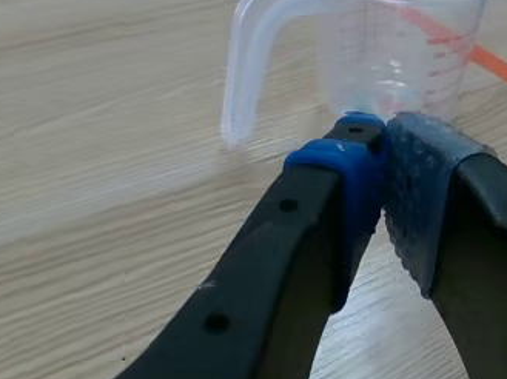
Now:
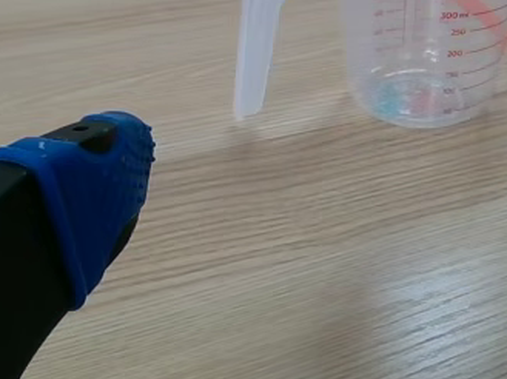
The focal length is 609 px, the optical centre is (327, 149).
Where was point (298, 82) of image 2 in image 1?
[271, 99]
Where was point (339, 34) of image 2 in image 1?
[294, 46]
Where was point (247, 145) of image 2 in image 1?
[244, 167]
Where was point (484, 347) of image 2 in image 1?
out of view
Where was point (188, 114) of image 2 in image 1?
[175, 140]
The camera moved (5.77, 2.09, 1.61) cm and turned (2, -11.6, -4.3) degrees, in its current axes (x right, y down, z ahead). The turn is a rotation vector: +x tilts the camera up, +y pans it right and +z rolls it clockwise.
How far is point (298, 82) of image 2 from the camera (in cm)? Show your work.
Same point in image 1: (271, 99)
Lens distortion: small
Without the rotation = (271, 99) rotated by (-2, 11.6, 4.3) degrees = (398, 121)
Disparity in x = 398 - 298 = 100 px
Pixels from centre = 398 - 327 = 71 px
Depth = (focal length · move right - pixels from centre · move ahead) / disparity = (609 · 5.77 - 71 · 1.61) / 100 = (3513.93 - 114.31) / 100 = 3399.62 / 100 = 34.0 cm
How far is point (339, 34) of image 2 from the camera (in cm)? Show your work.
Same point in image 1: (294, 46)
Lens distortion: small
Without the rotation = (294, 46) rotated by (-2, 11.6, 4.3) degrees = (425, 69)
Disparity in x = 425 - 339 = 86 px
Pixels from centre = 425 - 327 = 98 px
Depth = (focal length · move right - pixels from centre · move ahead) / disparity = (609 · 5.77 - 98 · 1.61) / 86 = (3513.93 - 157.78) / 86 = 3356.15 / 86 = 39.0 cm
